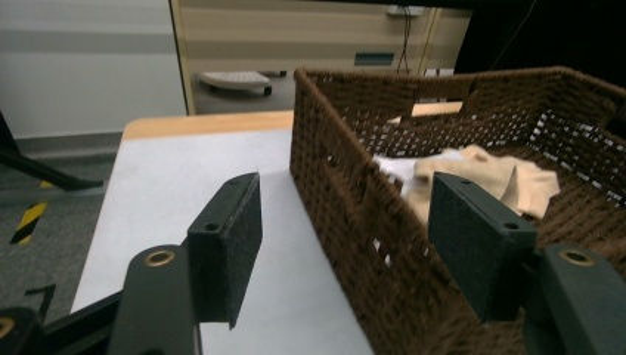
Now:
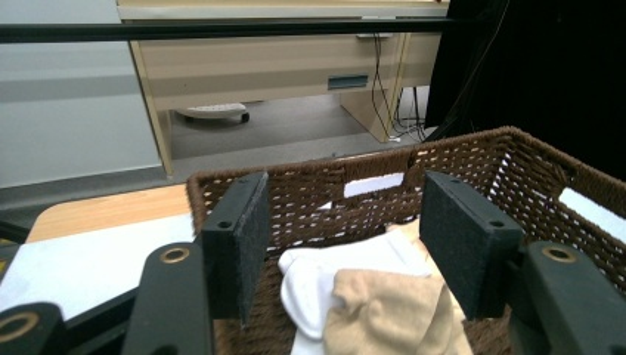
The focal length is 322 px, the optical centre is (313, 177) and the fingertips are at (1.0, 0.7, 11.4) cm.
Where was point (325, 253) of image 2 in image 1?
[395, 161]
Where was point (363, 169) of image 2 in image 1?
[433, 88]
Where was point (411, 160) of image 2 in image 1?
[472, 86]
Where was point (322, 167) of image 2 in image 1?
[400, 80]
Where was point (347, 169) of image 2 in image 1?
[420, 85]
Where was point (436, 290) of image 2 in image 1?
[509, 169]
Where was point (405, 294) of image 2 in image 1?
[481, 173]
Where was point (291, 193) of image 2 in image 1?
[371, 101]
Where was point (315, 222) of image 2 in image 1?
[385, 134]
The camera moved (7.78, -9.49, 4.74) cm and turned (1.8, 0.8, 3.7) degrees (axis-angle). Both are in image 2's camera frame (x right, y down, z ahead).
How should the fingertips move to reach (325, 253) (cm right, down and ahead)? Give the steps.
In image 1: (395, 161)
Lens distortion: small
Corrected for the turn = (395, 161) rotated by (-1.8, -0.8, -3.7) degrees = (389, 166)
Shift in y = 166 - 253 = -87 px
Pixels from centre = 166 - 177 = -11 px
Depth = (focal length × move down - pixels from centre × move ahead) / shift = (322 × (-9.49) - (-11) × 4.74) / (-87) = (-3055.78 - (-52.14)) / (-87) = -3003.64 / (-87) = 34.5 cm
Right of the camera = (x - centre x) × depth / focal length = (325 - 313) × 34.5 / 322 = 1.3 cm
Down from the camera = (y - centre y) × depth / focal length = (253 - 177) × 34.5 / 322 = 8.1 cm
Offset = (right, down, depth) - fingertips = (1.3, 8.1, 34.5) - (1.0, 0.7, 11.4) = (0.3, 7.4, 23.1) cm
Between the fingers? no
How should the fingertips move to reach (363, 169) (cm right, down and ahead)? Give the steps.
In image 1: (433, 88)
Lens distortion: small
Corrected for the turn = (433, 88) rotated by (-1.8, -0.8, -3.7) degrees = (421, 92)
Shift in y = 92 - 169 = -77 px
Pixels from centre = 92 - 177 = -85 px
Depth = (focal length × move down - pixels from centre × move ahead) / shift = (322 × (-9.49) - (-85) × 4.74) / (-77) = (-3055.78 - (-402.9)) / (-77) = -2652.88 / (-77) = 34.5 cm
Right of the camera = (x - centre x) × depth / focal length = (363 - 313) × 34.5 / 322 = 5.4 cm
Down from the camera = (y - centre y) × depth / focal length = (169 - 177) × 34.5 / 322 = -0.9 cm
Offset = (right, down, depth) - fingertips = (5.4, -0.9, 34.5) - (1.0, 0.7, 11.4) = (4.4, -1.6, 23.1) cm
Between the fingers? no
